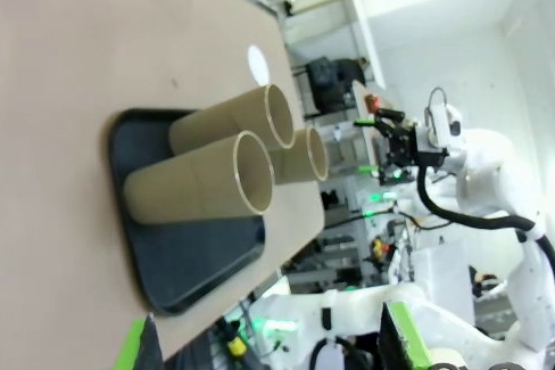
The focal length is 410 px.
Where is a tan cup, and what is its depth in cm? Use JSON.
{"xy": [218, 180], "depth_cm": 39.2}
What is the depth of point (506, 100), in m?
4.102
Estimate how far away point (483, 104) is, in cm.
424.0
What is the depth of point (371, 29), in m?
3.912
